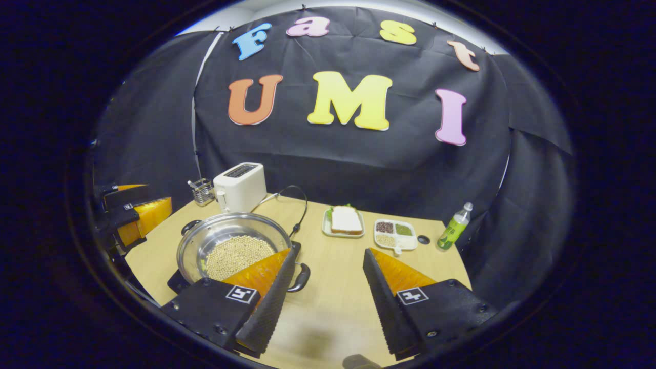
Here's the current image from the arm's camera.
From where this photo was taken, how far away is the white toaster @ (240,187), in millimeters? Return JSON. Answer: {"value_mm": 496}
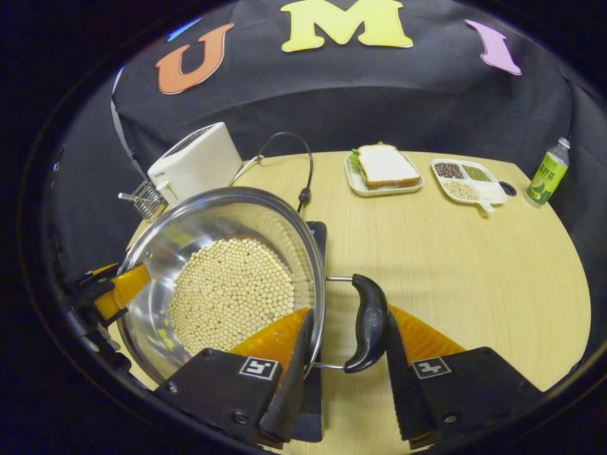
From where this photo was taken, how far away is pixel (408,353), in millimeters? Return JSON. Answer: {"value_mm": 70}
